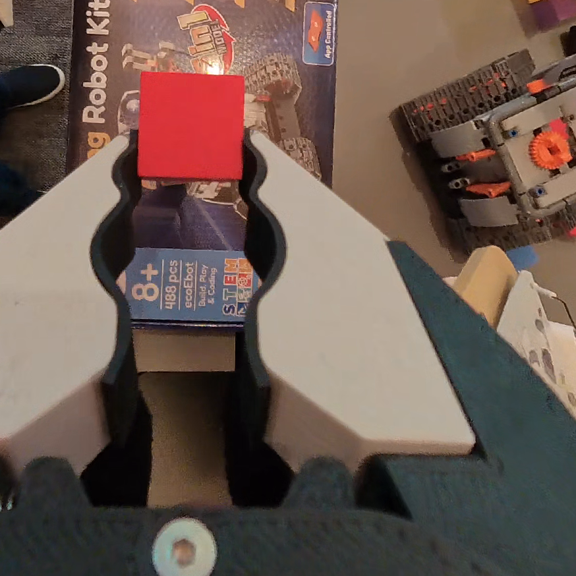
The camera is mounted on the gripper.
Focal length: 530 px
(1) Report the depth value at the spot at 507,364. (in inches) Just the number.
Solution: 3.2
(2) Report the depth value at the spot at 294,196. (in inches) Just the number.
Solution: 4.2
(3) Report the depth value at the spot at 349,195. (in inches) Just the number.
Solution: 20.4
